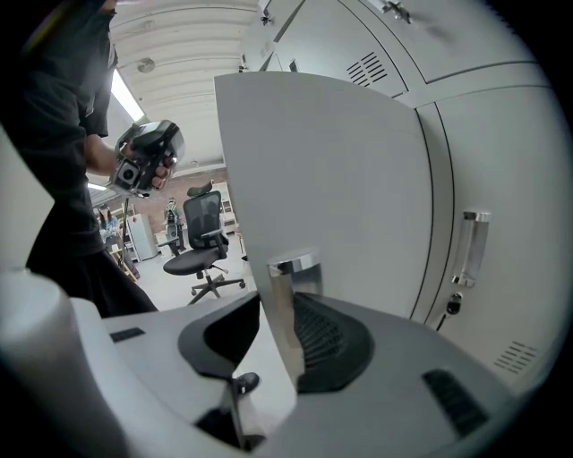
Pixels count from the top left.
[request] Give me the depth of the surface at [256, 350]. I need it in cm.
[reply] 68 cm
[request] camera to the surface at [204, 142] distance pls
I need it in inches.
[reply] 119 in
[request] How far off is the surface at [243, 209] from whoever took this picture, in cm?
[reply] 10 cm
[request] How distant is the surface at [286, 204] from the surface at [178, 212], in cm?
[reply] 457 cm
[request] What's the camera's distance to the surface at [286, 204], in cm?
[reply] 11 cm
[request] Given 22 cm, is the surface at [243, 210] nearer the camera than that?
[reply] yes
